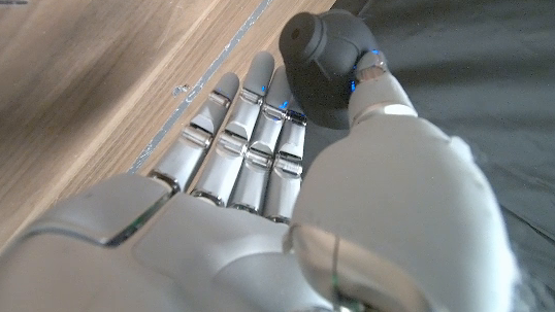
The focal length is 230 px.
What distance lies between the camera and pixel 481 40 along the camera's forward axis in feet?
2.001

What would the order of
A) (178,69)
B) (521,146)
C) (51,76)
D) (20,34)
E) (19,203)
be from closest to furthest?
1. (20,34)
2. (51,76)
3. (19,203)
4. (178,69)
5. (521,146)

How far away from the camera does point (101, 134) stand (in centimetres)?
21.1

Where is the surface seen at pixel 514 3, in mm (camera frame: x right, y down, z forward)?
(597, -358, 619)

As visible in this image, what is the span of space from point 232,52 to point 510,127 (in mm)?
687

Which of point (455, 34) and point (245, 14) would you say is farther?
point (455, 34)

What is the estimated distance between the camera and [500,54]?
0.604 m

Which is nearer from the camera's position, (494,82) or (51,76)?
(51,76)

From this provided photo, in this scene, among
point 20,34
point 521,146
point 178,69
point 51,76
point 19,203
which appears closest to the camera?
point 20,34

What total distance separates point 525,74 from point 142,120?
847 mm

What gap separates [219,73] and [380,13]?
52.8cm

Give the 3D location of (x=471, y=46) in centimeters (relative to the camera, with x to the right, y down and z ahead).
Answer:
(48.8, -25.5, 60.9)

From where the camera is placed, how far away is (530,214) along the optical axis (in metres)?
0.572

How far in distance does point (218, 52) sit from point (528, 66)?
75.9 cm

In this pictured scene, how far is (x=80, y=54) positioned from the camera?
15.5 centimetres

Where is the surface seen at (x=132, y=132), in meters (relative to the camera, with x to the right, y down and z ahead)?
(-0.163, -0.025, 0.247)

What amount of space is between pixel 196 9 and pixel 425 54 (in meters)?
0.610

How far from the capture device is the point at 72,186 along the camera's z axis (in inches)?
8.53

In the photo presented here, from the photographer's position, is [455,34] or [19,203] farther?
[455,34]

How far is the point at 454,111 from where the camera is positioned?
1.977 feet

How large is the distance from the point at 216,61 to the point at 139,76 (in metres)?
0.118

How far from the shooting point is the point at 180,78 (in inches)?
10.36

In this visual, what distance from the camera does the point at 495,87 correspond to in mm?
599
